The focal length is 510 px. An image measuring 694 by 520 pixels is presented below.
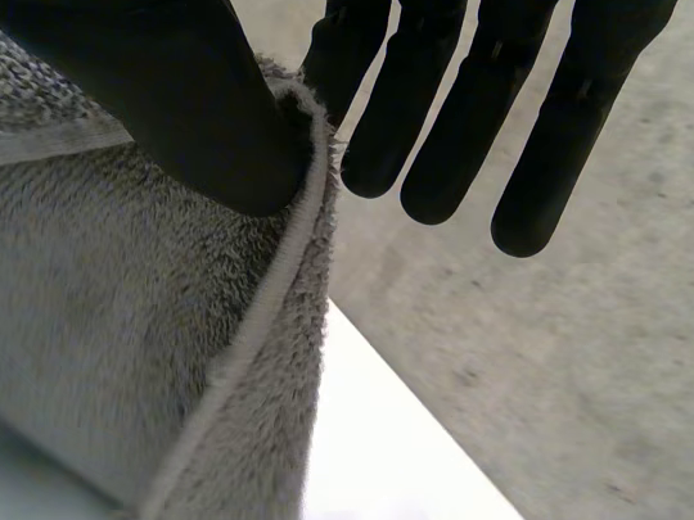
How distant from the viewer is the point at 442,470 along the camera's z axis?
0.59 metres

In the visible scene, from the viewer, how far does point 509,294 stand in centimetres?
63.8

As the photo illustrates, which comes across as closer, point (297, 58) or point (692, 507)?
point (692, 507)

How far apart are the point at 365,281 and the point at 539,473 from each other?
0.33m

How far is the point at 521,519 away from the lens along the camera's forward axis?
0.62 m

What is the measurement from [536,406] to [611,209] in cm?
25.4

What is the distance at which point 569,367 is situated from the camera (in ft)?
1.97

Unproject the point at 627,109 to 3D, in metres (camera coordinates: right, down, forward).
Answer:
(0.331, -0.177, 0.575)

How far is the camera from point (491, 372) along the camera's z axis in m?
0.65

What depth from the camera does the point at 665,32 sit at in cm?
55.8

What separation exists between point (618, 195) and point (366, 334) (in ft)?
1.23

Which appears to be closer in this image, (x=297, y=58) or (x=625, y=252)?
(x=625, y=252)

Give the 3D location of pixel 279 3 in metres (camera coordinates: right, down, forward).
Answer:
(-0.111, -0.425, 0.820)

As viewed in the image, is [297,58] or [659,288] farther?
[297,58]

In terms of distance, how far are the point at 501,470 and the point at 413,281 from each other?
26.4 centimetres

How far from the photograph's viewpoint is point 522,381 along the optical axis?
62.8 cm

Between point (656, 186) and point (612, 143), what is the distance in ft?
0.23

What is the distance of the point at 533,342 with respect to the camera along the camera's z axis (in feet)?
2.04

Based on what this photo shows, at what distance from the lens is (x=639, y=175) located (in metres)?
0.57

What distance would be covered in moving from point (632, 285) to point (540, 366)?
0.475ft

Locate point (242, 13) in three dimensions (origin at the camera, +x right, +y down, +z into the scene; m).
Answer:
(-0.180, -0.425, 0.858)
